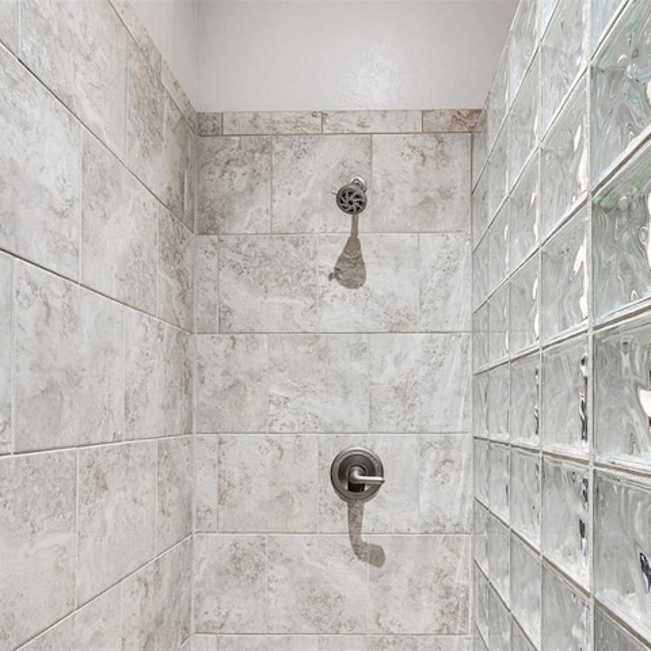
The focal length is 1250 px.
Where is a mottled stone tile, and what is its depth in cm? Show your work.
Pixel: (65, 364)
Edges: (54, 275), (75, 444)
Size in the image = sqrt((75 - 54)**2 + (444 - 275)**2) = 170 px
Physical size ~ 30.0 cm
Distance from the camera = focal length * physical size / size in the image = 1250 * 30.0 / 170 = 220.6 cm
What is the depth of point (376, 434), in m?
3.295
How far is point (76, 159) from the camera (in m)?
2.270
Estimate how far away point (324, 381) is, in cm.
330.2
